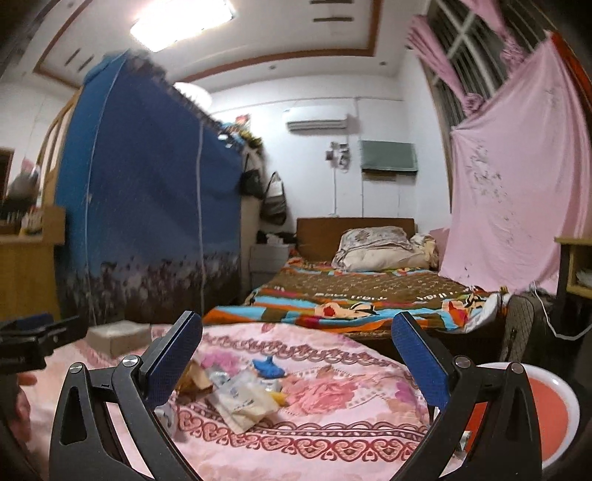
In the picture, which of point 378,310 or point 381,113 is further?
point 381,113

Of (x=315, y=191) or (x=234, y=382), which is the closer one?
(x=234, y=382)

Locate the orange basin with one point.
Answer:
(551, 418)

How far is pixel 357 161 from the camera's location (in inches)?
103.77

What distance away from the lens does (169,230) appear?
1.065m

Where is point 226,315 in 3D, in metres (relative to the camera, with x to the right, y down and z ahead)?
(-0.223, 0.229, 0.712)

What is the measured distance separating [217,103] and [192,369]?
3852mm

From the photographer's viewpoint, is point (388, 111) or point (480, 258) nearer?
point (480, 258)

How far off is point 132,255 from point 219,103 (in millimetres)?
3206

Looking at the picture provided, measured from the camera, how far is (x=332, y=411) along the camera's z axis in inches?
7.53

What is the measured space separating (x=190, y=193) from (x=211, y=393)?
1.270m

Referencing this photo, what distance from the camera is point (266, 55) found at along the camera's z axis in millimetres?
2368

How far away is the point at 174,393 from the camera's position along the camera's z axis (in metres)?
0.208

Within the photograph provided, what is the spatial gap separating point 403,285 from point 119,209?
1632 millimetres

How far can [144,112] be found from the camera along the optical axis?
79.5cm

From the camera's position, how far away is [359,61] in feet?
7.537

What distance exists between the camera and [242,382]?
22.0cm

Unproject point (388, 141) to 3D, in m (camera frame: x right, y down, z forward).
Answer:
(1.197, -1.329, 2.481)
